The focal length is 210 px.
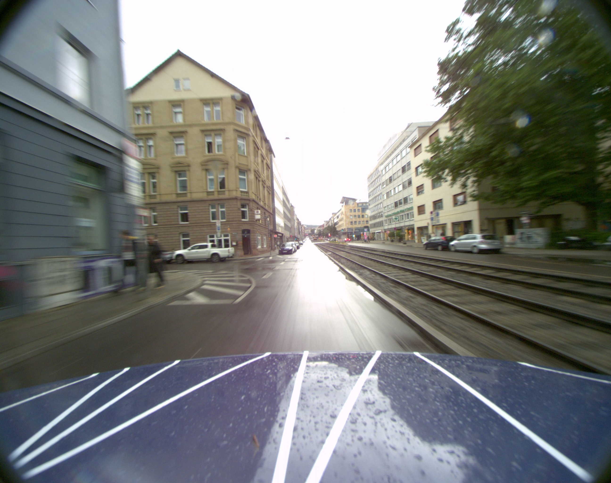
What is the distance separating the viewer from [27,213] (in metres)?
4.73

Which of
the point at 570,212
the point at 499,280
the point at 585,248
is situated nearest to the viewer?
the point at 499,280

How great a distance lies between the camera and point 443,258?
15.7m

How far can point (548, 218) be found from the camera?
23.4m

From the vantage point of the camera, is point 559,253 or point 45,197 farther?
point 559,253

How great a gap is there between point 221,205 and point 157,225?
287 inches

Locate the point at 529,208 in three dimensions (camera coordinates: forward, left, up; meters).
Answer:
(23.10, -23.93, 3.79)

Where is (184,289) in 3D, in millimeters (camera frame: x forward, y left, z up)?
(7526, 4289, -1601)

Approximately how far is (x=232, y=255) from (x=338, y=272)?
39.2 ft

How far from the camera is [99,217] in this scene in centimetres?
666

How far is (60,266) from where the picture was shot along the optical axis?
4.97 meters

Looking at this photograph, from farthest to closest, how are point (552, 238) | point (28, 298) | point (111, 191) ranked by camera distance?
point (552, 238) → point (111, 191) → point (28, 298)

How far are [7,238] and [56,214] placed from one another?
3.49 feet

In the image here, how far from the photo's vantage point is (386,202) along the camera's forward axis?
54129mm

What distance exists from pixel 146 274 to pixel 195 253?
13.5 m

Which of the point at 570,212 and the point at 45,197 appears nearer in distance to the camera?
the point at 45,197

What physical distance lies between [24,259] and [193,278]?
5518mm

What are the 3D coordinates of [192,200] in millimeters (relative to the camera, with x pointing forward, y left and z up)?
(23224, 12361, 4722)

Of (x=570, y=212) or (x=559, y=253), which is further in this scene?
(x=570, y=212)

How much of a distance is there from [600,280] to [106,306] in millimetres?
15324

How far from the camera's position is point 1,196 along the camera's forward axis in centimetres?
437

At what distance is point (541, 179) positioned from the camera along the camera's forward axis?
13.6 meters

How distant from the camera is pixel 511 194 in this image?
676 inches
